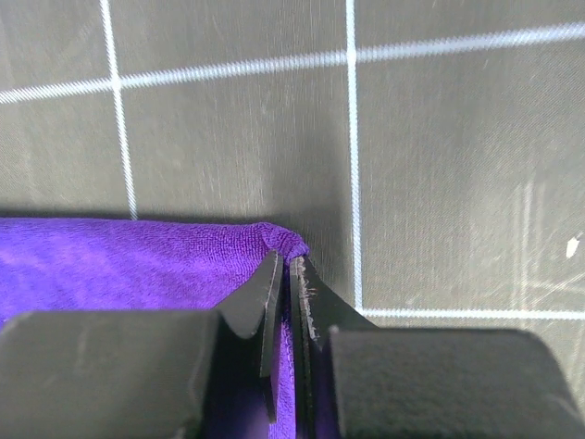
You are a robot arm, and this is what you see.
(1) Which one is closer to the lens, the spot at column 9, row 219 or the spot at column 320, row 43, in this image?
Solution: The spot at column 320, row 43.
(2) Tell me how far it is between the spot at column 440, row 220 and the spot at column 483, row 12.
Solution: About 7.9 cm.
(3) So how far away from us is the spot at column 9, row 76 in this picture?
Solution: About 17.1 cm.
(4) What's the straight distance from the spot at column 204, row 96 over to the spot at column 547, row 322?
Solution: About 17.2 cm.
(5) Is the spot at column 547, row 322 less than 7 cm out from the lens? (yes/no)
Solution: No.
(6) What depth would a depth sensor at the camera report for the spot at column 483, row 12?
Solution: About 13.1 cm.
(7) What's the distance from my viewpoint to the spot at column 440, row 220?
Solution: About 14.8 cm.
(8) Camera-to-spot at column 204, row 96 range?
Solution: About 15.6 cm.
